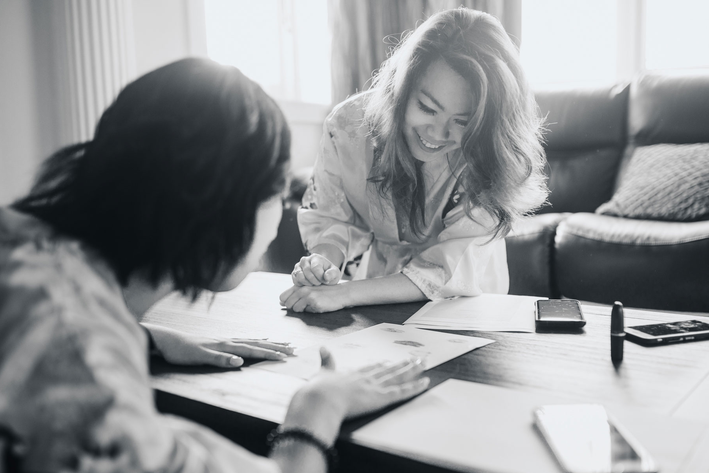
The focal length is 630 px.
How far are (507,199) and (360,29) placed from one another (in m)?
2.81

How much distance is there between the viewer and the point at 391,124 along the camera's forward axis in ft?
4.56

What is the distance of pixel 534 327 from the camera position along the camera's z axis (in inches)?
40.1

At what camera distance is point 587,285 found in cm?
237

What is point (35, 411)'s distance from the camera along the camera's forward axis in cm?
36

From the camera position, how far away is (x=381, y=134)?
1441 mm

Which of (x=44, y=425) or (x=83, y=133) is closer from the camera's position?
(x=44, y=425)

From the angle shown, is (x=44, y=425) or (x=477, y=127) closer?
(x=44, y=425)

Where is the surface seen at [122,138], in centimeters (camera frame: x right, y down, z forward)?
(-19, -8, 53)

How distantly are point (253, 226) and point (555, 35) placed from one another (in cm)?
375

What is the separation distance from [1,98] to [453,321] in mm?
1966

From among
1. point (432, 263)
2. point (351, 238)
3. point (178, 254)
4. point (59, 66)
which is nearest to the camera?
point (178, 254)

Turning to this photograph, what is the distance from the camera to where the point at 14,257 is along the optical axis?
45 cm

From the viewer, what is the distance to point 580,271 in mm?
2392

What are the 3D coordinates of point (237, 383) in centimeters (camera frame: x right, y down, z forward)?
(-14, 18, 78)

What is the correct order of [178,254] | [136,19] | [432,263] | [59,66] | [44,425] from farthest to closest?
1. [136,19]
2. [59,66]
3. [432,263]
4. [178,254]
5. [44,425]

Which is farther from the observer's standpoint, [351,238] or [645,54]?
[645,54]

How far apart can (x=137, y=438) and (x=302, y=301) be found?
804 mm

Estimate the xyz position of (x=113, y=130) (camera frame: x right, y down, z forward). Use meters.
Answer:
(-0.20, -0.09, 0.54)

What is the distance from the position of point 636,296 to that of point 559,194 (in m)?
0.91

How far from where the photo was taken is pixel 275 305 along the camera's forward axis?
1240 millimetres

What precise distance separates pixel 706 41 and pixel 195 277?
12.2ft

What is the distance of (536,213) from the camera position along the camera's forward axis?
9.75 feet
